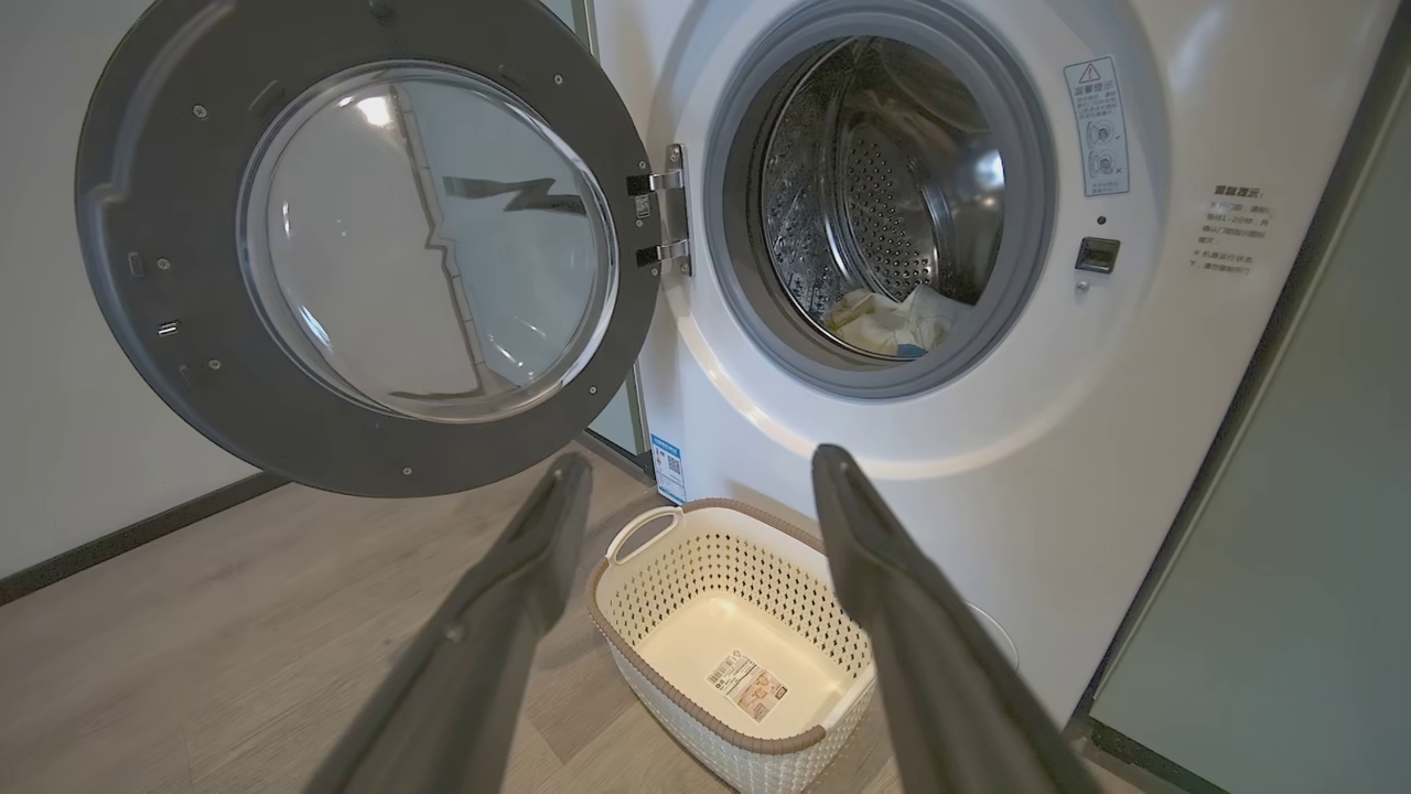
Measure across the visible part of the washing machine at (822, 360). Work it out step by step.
Real size ≈ 70.1 cm
Edge pixels: (131, 360), (1247, 360)
Size in the image = 1247 − 131 = 1116 px
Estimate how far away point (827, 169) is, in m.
0.699
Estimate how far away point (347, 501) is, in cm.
100.1
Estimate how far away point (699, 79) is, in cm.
50.3
